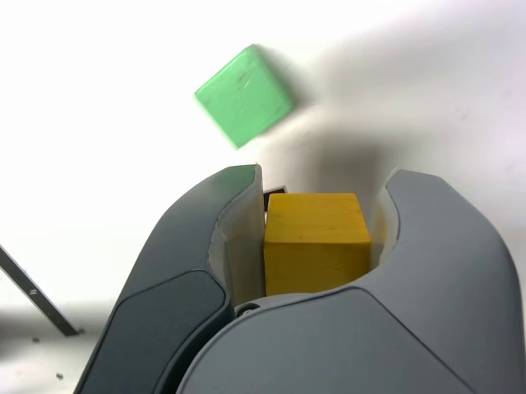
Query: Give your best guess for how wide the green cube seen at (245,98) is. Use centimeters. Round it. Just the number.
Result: 4
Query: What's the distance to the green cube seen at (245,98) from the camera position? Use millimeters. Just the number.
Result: 171
